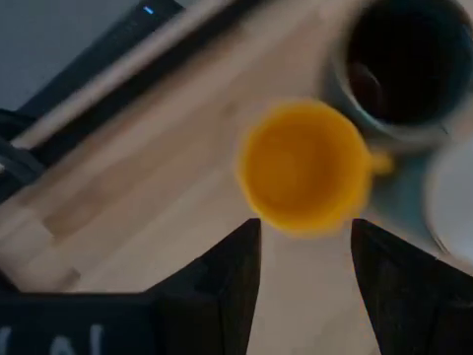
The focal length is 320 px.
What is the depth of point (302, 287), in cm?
31.0
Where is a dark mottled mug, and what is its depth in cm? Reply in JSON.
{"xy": [406, 67], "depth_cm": 25.7}
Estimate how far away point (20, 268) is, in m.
0.32
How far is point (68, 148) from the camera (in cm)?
31.4
